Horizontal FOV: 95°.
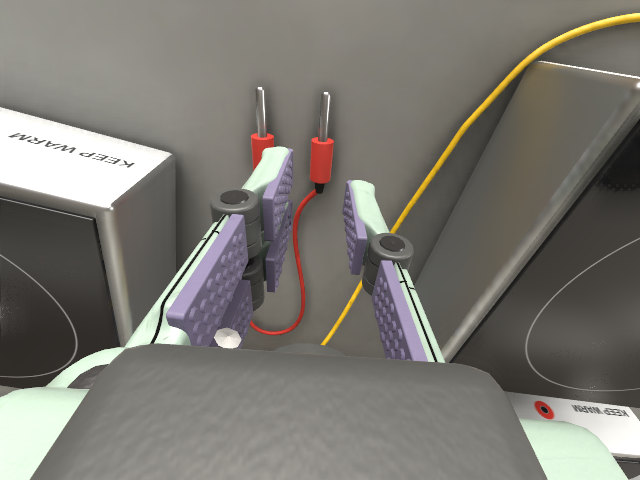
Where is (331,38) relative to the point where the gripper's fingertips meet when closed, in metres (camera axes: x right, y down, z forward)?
(0.008, -0.104, 0.038)

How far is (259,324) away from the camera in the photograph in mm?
324

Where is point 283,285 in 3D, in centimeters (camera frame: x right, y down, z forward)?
(-3.6, 4.4, 28.8)

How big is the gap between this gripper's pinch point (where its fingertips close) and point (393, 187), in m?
0.11

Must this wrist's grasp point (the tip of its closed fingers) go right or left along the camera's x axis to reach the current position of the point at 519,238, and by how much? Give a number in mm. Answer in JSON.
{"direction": "right", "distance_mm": 108}

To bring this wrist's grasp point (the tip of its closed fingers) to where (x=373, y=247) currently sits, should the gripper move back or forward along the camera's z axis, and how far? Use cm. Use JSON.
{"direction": "back", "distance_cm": 3.4}

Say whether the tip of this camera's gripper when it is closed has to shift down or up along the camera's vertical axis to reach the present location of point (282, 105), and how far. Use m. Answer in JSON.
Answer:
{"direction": "up", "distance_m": 0.075}

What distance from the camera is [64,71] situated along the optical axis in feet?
0.60

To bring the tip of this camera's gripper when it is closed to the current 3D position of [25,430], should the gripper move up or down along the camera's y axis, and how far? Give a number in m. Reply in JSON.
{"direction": "down", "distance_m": 0.035}

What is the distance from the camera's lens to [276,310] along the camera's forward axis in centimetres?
30.9

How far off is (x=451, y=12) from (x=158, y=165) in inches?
7.69

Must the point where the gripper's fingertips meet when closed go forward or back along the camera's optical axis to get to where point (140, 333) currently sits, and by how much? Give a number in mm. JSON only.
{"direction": "back", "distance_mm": 76}

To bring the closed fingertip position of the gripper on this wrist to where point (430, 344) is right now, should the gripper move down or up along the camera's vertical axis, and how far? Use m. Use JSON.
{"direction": "down", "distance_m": 0.037}

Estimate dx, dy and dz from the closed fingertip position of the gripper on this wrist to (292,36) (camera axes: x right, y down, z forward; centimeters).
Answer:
(-1.5, -10.5, 3.8)

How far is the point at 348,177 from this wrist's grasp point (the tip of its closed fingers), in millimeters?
97

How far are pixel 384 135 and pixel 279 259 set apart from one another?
13.0cm

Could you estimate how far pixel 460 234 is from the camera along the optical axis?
0.21m

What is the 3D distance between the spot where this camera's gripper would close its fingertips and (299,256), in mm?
135

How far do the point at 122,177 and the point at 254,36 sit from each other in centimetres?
11.1

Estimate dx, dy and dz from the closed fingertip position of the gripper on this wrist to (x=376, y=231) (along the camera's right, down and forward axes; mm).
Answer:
(22, 9, -25)
